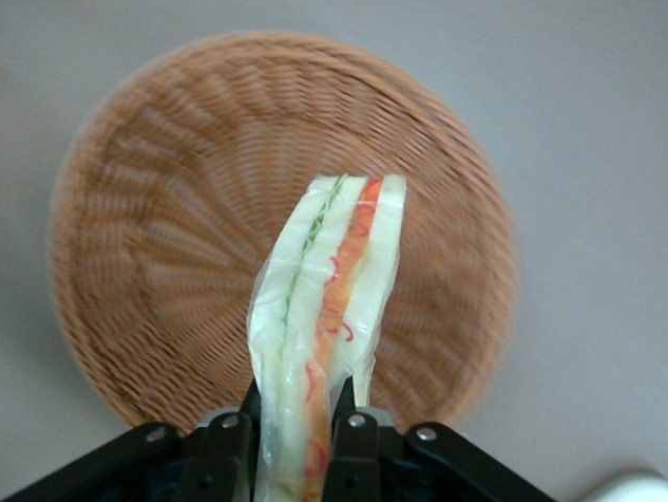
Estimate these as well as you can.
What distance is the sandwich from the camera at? The depth is 146 mm.
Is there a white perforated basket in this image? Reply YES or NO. NO
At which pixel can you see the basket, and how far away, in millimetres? [155, 231], 300 mm
